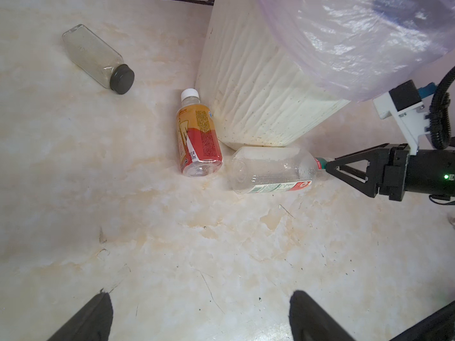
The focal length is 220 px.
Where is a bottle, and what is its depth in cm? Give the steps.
Pixel: (93, 55)
Endpoints: (86, 72), (109, 46)
Span in the image = √((109 - 86)² + (72 - 46)²) = 35 px
True span ≈ 5.2 cm
Distance from the camera = focal length × true span / span in the image = 220 × 5.2 / 35 = 32.7 cm
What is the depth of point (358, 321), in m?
0.338
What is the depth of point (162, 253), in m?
0.295
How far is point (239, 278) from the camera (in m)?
0.312
